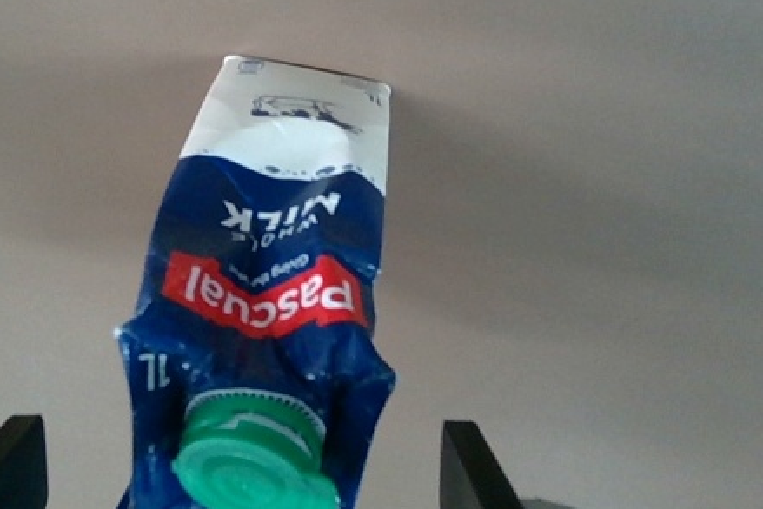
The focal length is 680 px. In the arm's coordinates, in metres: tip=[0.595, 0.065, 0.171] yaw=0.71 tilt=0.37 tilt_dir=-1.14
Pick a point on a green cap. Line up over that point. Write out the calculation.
Green cap: pixel (249, 457)
Where the gripper would land: (250, 436)
Gap right in the image: about 0.004 m
Gap up in the image: about 0.015 m, ignoring height (the point only appears below the landing spot because of the viewpoint)
Image right, in the arm's axes = (cos(yaw), sin(yaw)) = (cos(0.71), sin(0.71)) = (0.758, 0.652)
Image up, in the arm's axes = (-sin(yaw), cos(yaw)) = (-0.652, 0.758)
Move = gap right * image right + gap up * image up = 0.004 * (0.758, 0.652) + 0.015 * (-0.652, 0.758) = (-0.007, 0.014) m
Target = tip + move = (0.595, 0.065) + (-0.007, 0.014) = (0.588, 0.079) m
Distance to move = sqrt((-0.007)^2 + 0.014^2) = 0.016 m
Lined up already (within 0.02 m)? 0.016 < 0.02, so yes
